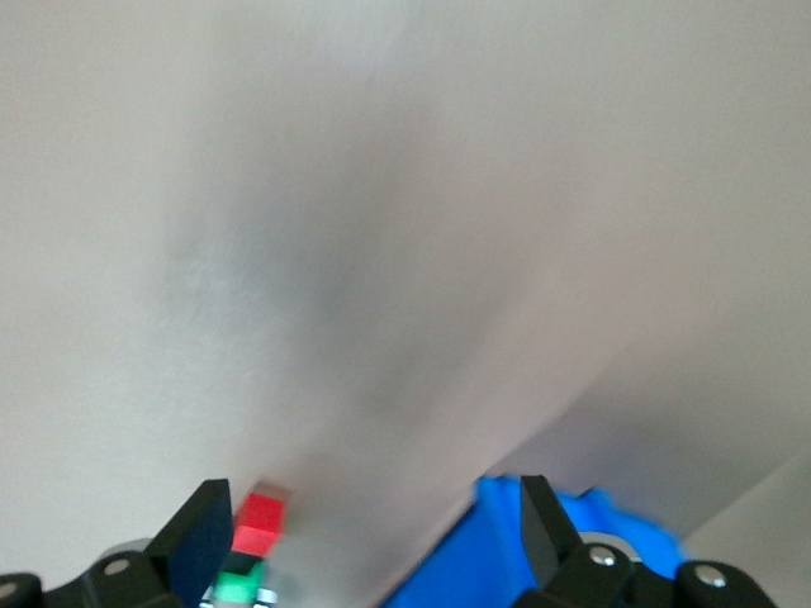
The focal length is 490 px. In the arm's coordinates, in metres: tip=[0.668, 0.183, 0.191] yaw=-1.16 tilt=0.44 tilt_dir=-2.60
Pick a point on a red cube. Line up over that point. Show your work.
Red cube: pixel (262, 519)
Going straight down, the gripper lands at: (371, 239)
Offset right in the image ≈ -0.112 m
Offset up in the image ≈ -0.267 m
Image right, in the arm's axes = (cos(yaw), sin(yaw)) = (cos(-1.16), sin(-1.16)) = (0.399, -0.917)
Image up, in the arm's axes = (-sin(yaw), cos(yaw)) = (0.917, 0.399)
Move = offset right · image right + offset up · image up = -0.112 · (0.399, -0.917) + (-0.267) · (0.917, 0.399) = (-0.290, -0.004) m
New position = tip + move = (0.668, 0.183) + (-0.290, -0.004) = (0.378, 0.179) m
Length of the move = √((-0.290)² + (-0.004)²) = 0.290 m
Lined up already (within 0.02 m)? 0.290 ≥ 0.02, so no
